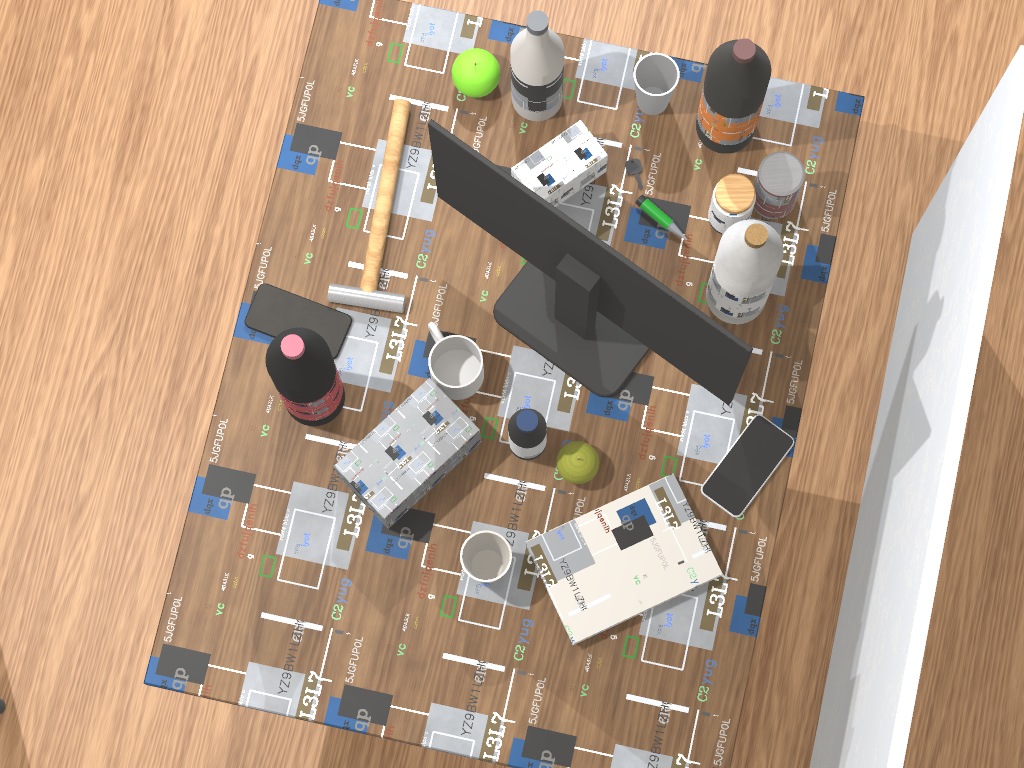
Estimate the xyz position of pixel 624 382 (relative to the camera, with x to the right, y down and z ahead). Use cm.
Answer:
(16.2, -0.2, 326.0)

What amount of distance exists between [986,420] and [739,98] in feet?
3.378

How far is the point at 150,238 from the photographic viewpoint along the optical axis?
3.975 metres

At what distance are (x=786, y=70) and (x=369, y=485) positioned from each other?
131.8 cm

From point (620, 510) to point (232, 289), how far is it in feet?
3.422

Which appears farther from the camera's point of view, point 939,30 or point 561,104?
point 939,30

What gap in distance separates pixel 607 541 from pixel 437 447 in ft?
0.903

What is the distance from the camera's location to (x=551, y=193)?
3249 mm

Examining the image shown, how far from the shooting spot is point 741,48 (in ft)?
10.001

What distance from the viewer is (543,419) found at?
3.145 meters

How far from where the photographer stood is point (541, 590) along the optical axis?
3203mm

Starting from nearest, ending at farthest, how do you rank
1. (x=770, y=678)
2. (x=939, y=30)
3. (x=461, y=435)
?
1. (x=461, y=435)
2. (x=770, y=678)
3. (x=939, y=30)

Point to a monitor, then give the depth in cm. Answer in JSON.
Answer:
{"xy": [591, 286], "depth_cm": 301.0}

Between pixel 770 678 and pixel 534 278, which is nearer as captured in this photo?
pixel 534 278

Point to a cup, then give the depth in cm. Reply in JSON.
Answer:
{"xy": [655, 82], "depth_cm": 334.7}

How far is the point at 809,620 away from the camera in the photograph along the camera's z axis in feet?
12.525

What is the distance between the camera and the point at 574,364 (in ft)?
10.709

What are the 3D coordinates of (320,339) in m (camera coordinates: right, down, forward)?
(-0.256, -0.060, 3.037)

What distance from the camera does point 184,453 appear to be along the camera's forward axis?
153.16 inches
